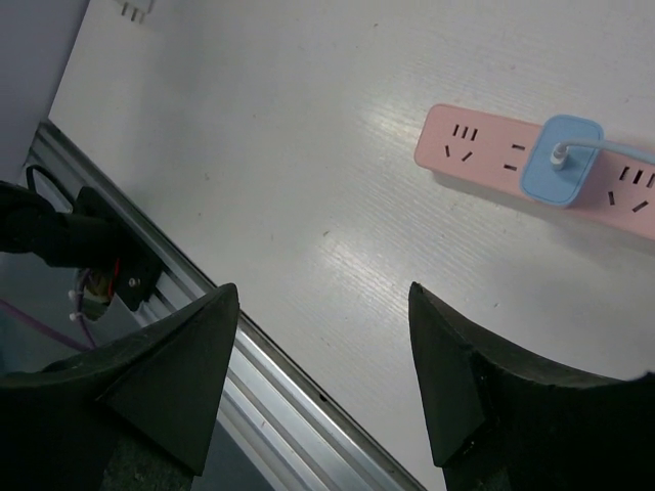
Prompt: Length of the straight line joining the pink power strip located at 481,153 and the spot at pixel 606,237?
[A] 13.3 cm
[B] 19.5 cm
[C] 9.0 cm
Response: [C]

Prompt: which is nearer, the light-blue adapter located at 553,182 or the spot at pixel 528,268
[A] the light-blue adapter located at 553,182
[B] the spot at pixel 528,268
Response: [A]

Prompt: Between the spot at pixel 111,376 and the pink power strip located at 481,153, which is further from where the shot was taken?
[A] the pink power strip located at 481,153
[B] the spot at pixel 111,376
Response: [A]

